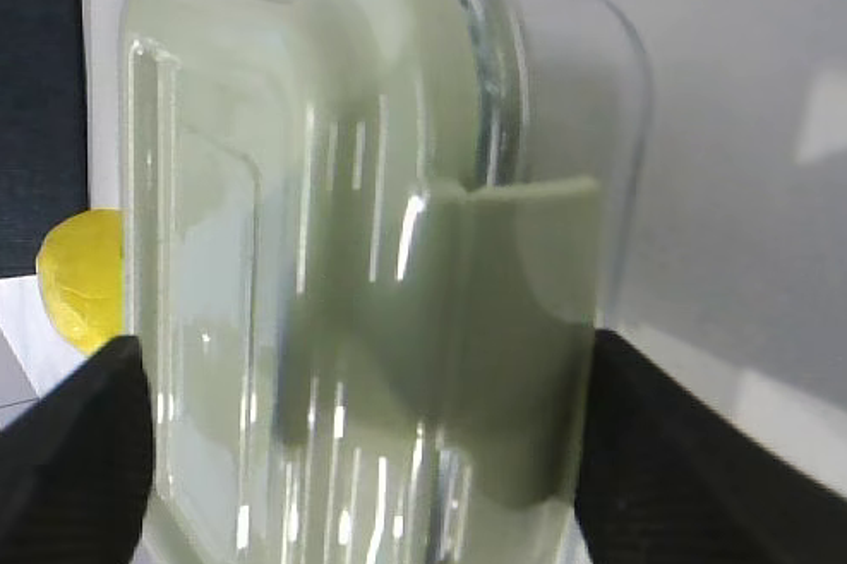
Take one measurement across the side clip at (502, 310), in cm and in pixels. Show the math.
True size: about 4.0 cm
Edges: (502, 187), (502, 515)
Size in the image = 515 - 187 = 328 px
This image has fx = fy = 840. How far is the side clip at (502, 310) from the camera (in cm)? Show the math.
Depth = focal length * true size / size in the image = 840 * 4.0 / 328 = 10.2 cm
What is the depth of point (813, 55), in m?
0.110
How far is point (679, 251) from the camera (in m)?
0.130
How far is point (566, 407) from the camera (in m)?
0.106
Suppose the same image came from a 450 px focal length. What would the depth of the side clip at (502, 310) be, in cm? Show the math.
Depth = focal length * true size / size in the image = 450 * 4.0 / 328 = 5.5 cm
